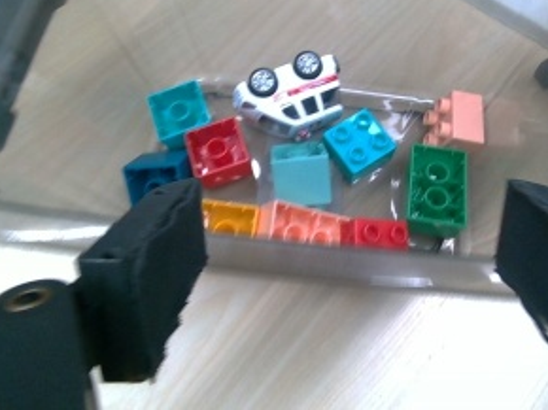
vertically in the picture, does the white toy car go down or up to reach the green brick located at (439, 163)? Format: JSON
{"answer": "down"}

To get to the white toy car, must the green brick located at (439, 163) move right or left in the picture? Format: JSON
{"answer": "left"}

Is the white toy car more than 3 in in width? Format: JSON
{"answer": false}

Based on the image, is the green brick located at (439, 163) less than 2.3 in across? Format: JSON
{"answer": true}

